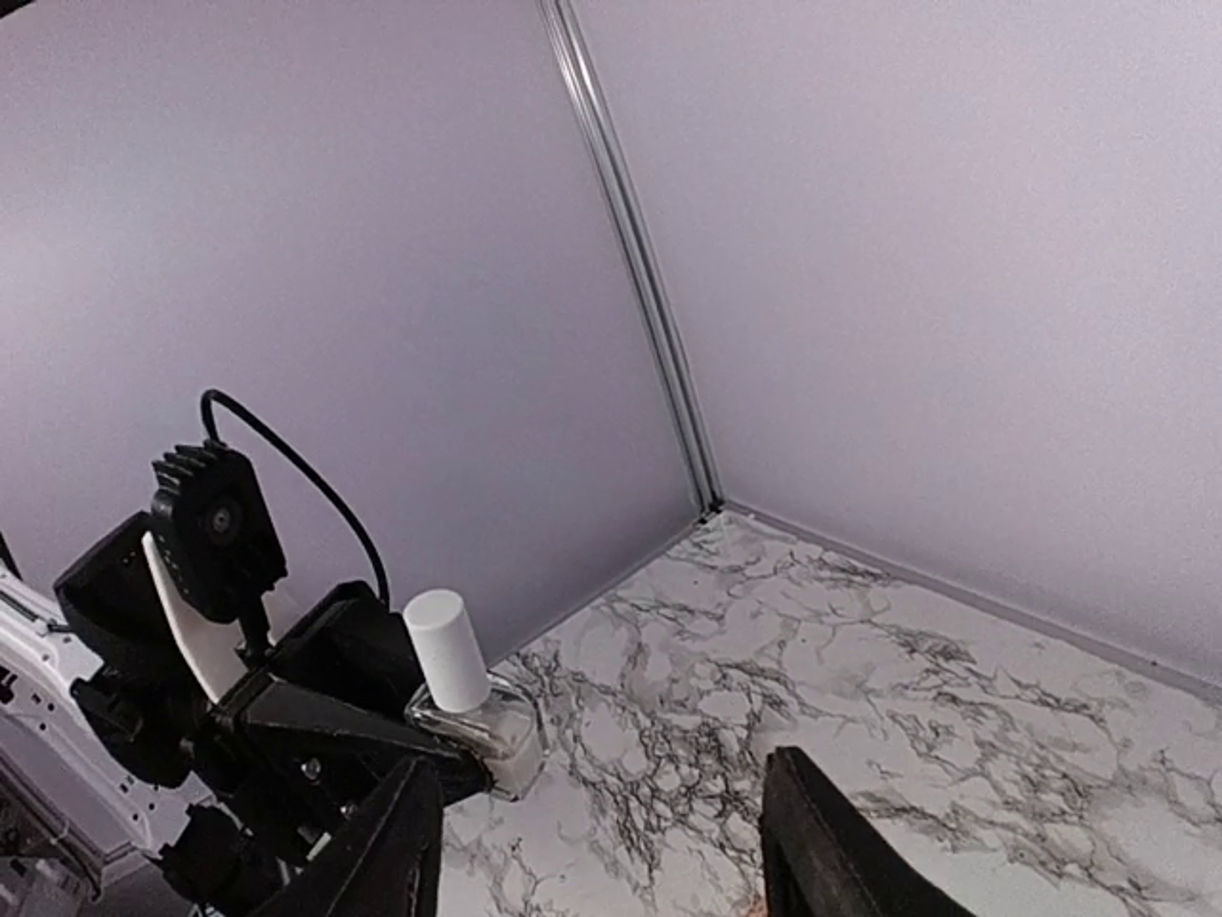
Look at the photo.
Ignore everything else; how wide is the white cap at (434, 616)? In centimeters, please.
1.5 centimetres

Please compute the straight-line distance between the polish bottle at (478, 707) and the white cap at (434, 616). In centimeters, please.
3.1 centimetres

